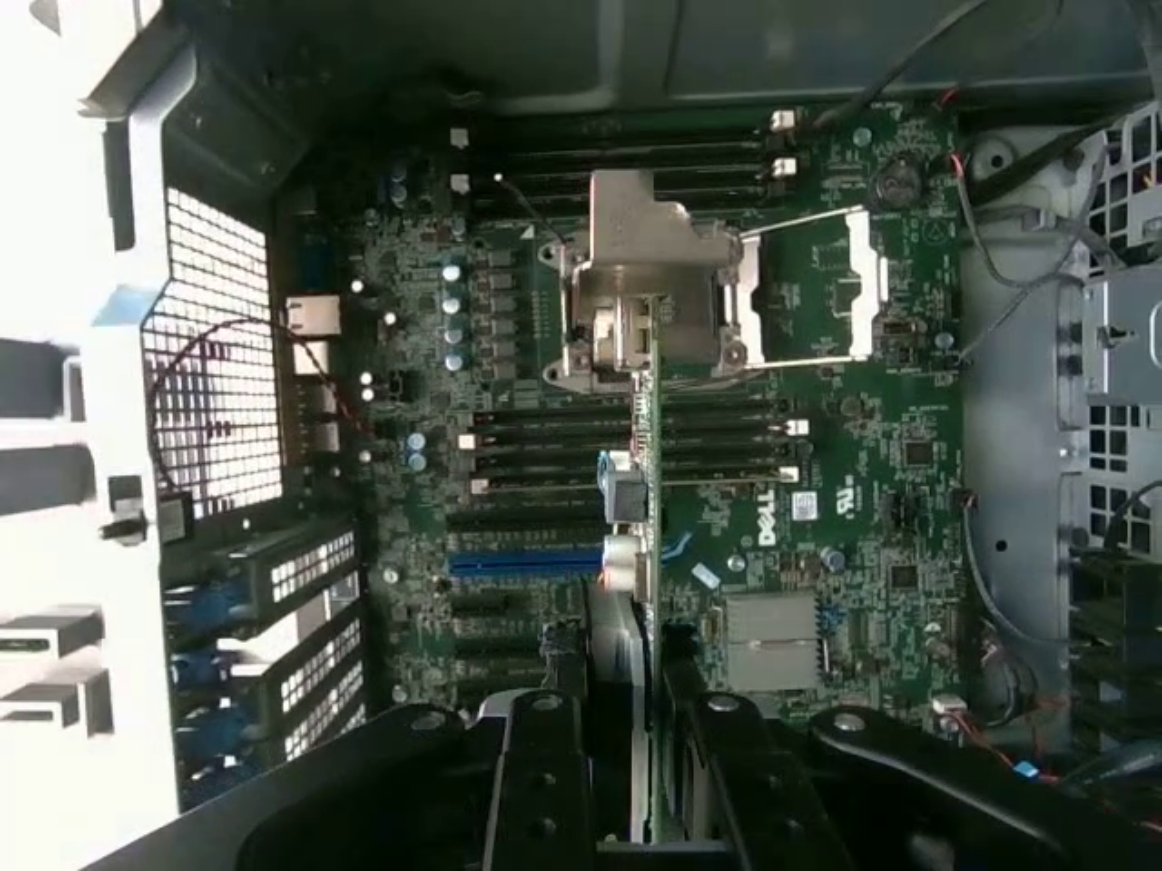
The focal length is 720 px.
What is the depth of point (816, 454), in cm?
33.4
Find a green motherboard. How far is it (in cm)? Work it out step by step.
Position in the image: (812, 576)
Opposite edges: (369, 427), (959, 409)
Span in the image = √((959 − 369)² + (427 − 409)²) = 590 px
Actual span ≈ 27.3 cm
Depth = focal length × actual span ÷ span in the image = 720 × 27.3 ÷ 590 = 33.3 cm
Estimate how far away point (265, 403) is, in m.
0.294
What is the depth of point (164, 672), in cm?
19.5
